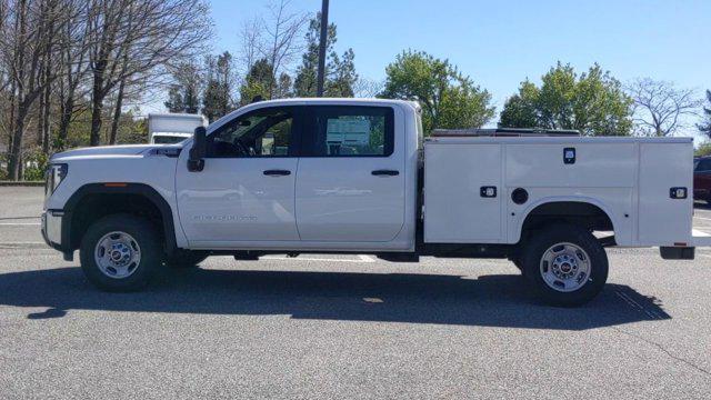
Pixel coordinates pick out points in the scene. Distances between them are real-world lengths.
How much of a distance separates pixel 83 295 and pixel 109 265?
15.8 inches

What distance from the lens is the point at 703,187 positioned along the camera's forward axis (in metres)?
25.3

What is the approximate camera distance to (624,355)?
5.73 metres

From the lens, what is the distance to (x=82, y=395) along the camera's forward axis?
4.68 m

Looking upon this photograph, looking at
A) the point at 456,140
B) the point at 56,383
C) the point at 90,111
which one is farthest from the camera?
the point at 90,111

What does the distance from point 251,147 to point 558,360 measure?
13.1ft

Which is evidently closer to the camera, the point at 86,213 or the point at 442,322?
the point at 442,322

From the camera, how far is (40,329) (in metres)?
6.27

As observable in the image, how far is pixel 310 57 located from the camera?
3747cm

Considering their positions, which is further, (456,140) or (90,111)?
(90,111)

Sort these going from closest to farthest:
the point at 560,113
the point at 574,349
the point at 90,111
the point at 574,349, the point at 90,111, the point at 560,113

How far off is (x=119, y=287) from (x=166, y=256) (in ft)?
2.12

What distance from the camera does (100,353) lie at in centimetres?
556

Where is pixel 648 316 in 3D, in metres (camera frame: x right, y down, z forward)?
(2.88, 1.14, 7.14)

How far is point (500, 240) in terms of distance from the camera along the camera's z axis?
7.40 meters

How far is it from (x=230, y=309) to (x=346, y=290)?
5.08 ft

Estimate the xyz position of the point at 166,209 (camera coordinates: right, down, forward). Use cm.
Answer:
(-199, 10, 763)

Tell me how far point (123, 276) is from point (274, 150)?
6.93 ft

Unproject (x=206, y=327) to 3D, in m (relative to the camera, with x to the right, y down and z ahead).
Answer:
(-1.32, 1.13, 6.43)

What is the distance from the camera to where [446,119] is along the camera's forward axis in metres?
65.7

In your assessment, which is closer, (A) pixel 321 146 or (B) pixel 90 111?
(A) pixel 321 146

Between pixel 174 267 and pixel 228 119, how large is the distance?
2545mm

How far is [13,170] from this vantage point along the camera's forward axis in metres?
28.9
